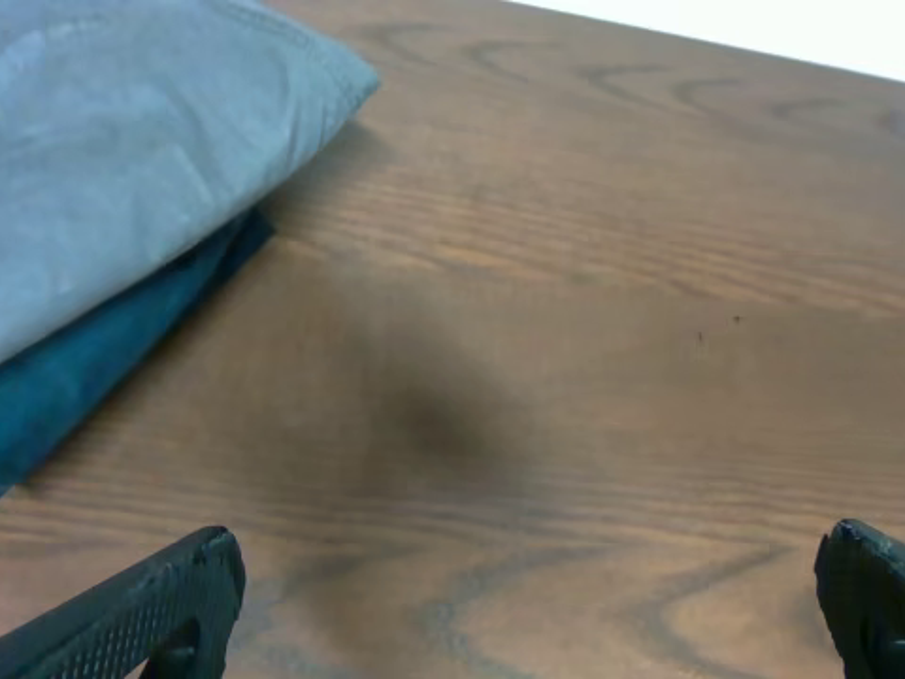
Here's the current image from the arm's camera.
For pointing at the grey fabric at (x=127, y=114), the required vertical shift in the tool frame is up.
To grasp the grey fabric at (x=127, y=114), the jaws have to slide left.
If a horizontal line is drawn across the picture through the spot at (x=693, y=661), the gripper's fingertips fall above it.
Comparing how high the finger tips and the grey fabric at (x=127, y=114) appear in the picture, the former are lower.
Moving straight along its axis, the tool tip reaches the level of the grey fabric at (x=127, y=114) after 0.229 m.
